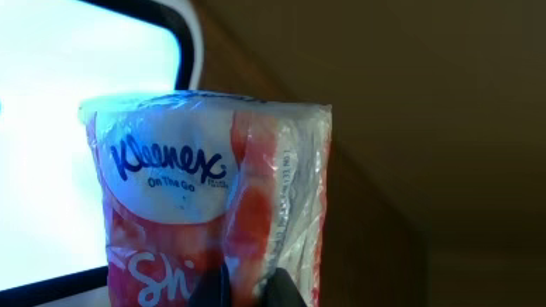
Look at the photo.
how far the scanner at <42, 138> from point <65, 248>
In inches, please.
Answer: 1.3 in
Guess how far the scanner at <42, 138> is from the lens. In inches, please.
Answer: 4.2 in
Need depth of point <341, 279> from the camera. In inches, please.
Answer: 17.9 in
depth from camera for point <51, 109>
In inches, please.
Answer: 4.2 in
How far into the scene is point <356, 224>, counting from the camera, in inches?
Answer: 19.5 in
